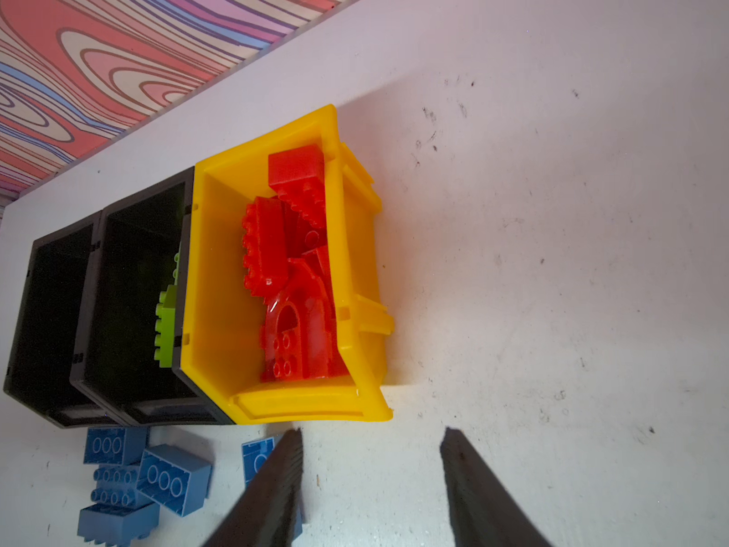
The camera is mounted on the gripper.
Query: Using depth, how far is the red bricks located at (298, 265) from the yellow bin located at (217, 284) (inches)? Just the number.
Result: 2.4
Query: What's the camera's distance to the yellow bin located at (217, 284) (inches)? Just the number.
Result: 8.7
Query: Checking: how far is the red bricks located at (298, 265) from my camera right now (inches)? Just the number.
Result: 8.5
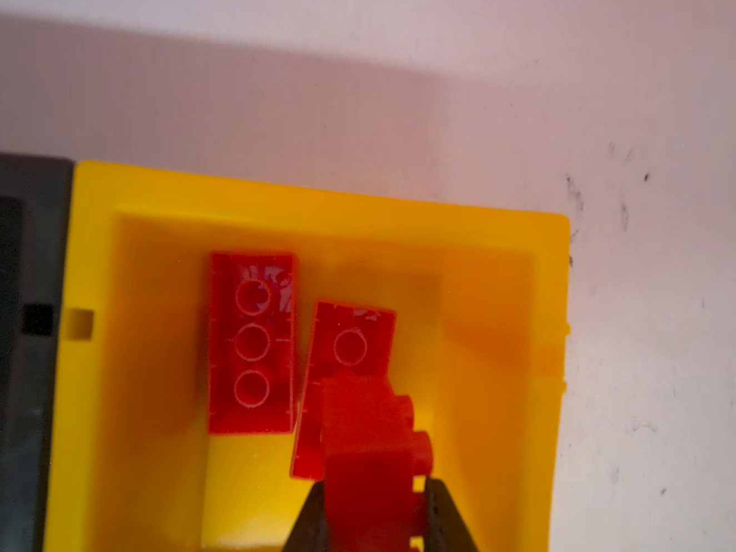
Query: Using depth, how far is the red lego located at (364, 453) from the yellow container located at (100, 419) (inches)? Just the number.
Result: 2.5
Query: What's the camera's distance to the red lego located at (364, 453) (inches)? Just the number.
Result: 3.0
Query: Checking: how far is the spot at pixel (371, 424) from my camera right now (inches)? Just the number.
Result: 3.4
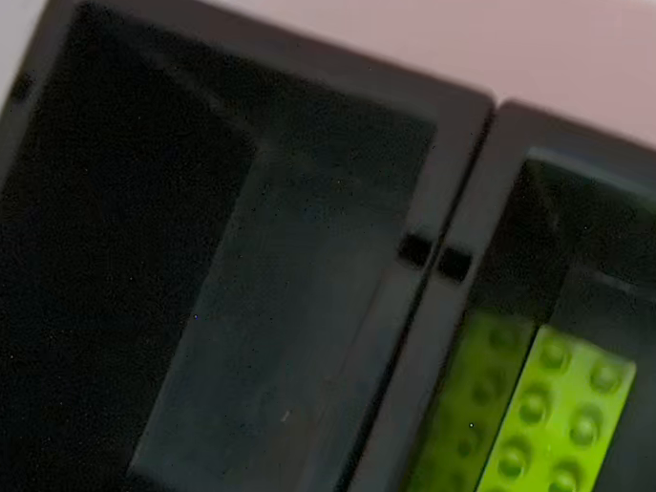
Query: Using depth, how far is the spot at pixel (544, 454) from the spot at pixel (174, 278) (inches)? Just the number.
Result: 5.4
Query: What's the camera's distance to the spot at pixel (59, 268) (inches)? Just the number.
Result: 8.3
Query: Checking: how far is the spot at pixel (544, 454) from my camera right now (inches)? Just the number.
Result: 6.7
